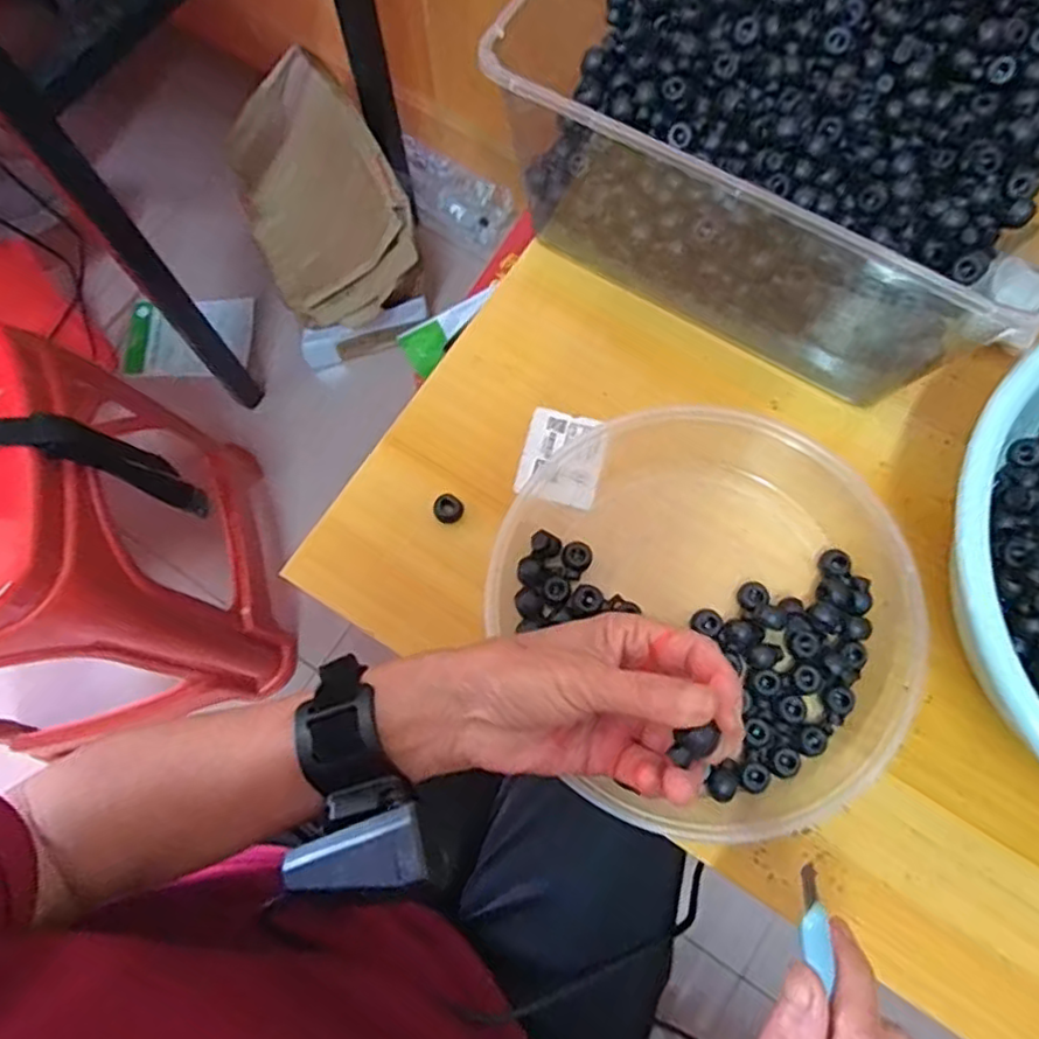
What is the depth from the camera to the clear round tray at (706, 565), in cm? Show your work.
Opposite edges: (484, 625), (927, 625)
Physical size parallel to the image plane ~ 24.5 cm
Size in the image = 927 - 484 = 443 px
Focal length ~ 740 px
Distance from the camera = focal length * physical size / size in the image = 740 * 24.5 / 443 = 40.9 cm
